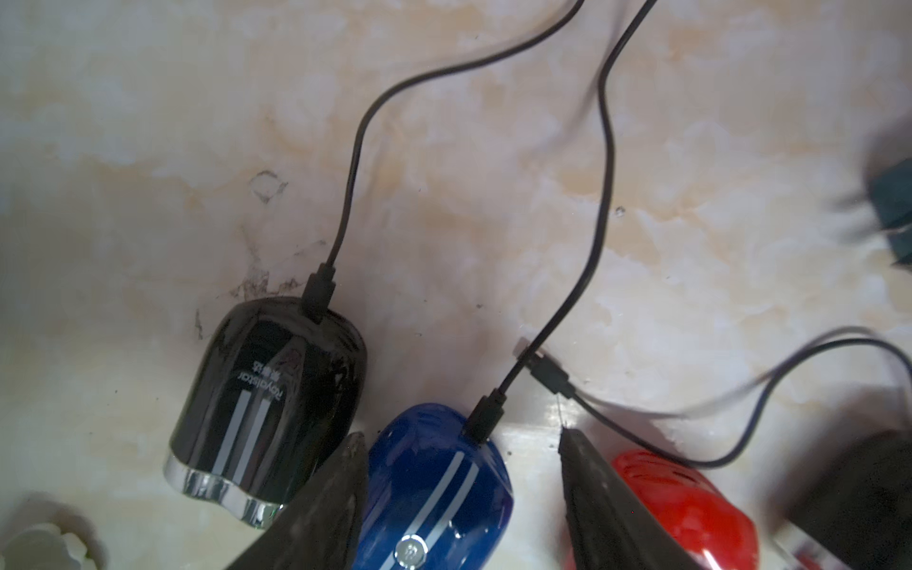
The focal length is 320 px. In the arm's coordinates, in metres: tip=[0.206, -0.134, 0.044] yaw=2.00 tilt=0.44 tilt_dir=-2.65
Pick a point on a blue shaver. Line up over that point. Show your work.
Blue shaver: at (433, 493)
Going straight down, the gripper lands at: (460, 426)
Error right in the image: about -0.008 m
Error up in the image: about -0.014 m
Image right, in the arm's axes = (cos(yaw), sin(yaw)) = (cos(2.00), sin(2.00)) = (-0.416, 0.909)
Image up, in the arm's axes = (-sin(yaw), cos(yaw)) = (-0.909, -0.416)
Move = error right * image right + error up * image up = -0.008 * (-0.416, 0.909) + (-0.014) * (-0.909, -0.416) = (0.016, -0.001) m
Goal = tip + move = (0.206, -0.134) + (0.016, -0.001) = (0.222, -0.135) m
Length of the move = sqrt(0.016^2 + (-0.001)^2) = 0.016 m
Lined up already (within 0.02 m)? 0.016 < 0.02, so yes
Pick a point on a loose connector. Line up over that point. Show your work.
Loose connector: at (547, 372)
Going straight down, the gripper lands at: (460, 426)
Error right in the image: about 0.034 m
Error up in the image: about 0.014 m
Image right, in the arm's axes = (cos(yaw), sin(yaw)) = (cos(2.00), sin(2.00)) = (-0.416, 0.909)
Image up, in the arm's axes = (-sin(yaw), cos(yaw)) = (-0.909, -0.416)
Move = error right * image right + error up * image up = 0.034 * (-0.416, 0.909) + 0.014 * (-0.909, -0.416) = (-0.027, 0.025) m
Goal = tip + move = (0.206, -0.134) + (-0.027, 0.025) = (0.179, -0.109) m
Length of the move = sqrt((-0.027)^2 + 0.025^2) = 0.037 m
Lined up already (within 0.02 m)? 0.037 >= 0.02, so no
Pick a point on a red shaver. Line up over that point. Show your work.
Red shaver: at (687, 508)
Going straight down, the gripper lands at: (460, 426)
Error right in the image: about 0.074 m
Error up in the image: about -0.022 m
Image right, in the arm's axes = (cos(yaw), sin(yaw)) = (cos(2.00), sin(2.00)) = (-0.416, 0.909)
Image up, in the arm's axes = (-sin(yaw), cos(yaw)) = (-0.909, -0.416)
Move = error right * image right + error up * image up = 0.074 * (-0.416, 0.909) + (-0.022) * (-0.909, -0.416) = (-0.011, 0.076) m
Goal = tip + move = (0.206, -0.134) + (-0.011, 0.076) = (0.195, -0.058) m
Length of the move = sqrt((-0.011)^2 + 0.076^2) = 0.077 m
Lined up already (within 0.02 m)? 0.077 >= 0.02, so no
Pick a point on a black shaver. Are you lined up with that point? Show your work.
Black shaver: at (267, 410)
Going straight down, the gripper lands at: (460, 426)
Error right in the image: about -0.062 m
Error up in the image: about 0.010 m
Image right, in the arm's axes = (cos(yaw), sin(yaw)) = (cos(2.00), sin(2.00)) = (-0.416, 0.909)
Image up, in the arm's axes = (-sin(yaw), cos(yaw)) = (-0.909, -0.416)
Move = error right * image right + error up * image up = -0.062 * (-0.416, 0.909) + 0.010 * (-0.909, -0.416) = (0.017, -0.061) m
Goal = tip + move = (0.206, -0.134) + (0.017, -0.061) = (0.223, -0.195) m
Length of the move = sqrt(0.017^2 + (-0.061)^2) = 0.063 m
Lined up (within 0.02 m)? 0.063 >= 0.02, so no
